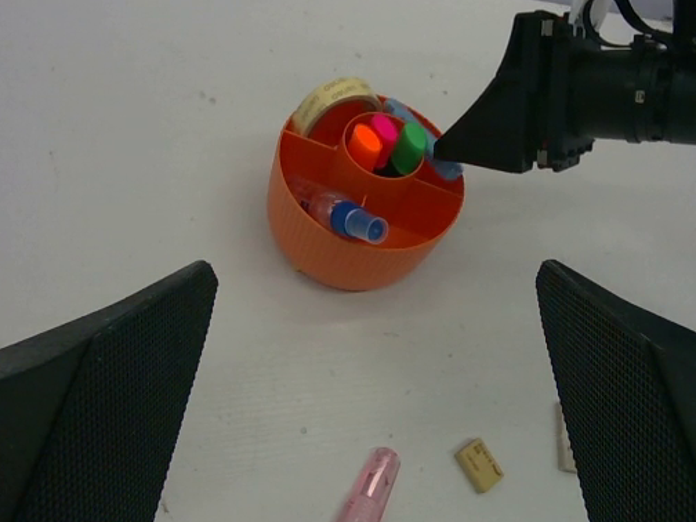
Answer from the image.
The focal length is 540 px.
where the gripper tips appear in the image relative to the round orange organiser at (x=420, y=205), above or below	below
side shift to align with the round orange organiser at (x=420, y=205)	right 26 millimetres
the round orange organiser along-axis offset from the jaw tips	211 millimetres
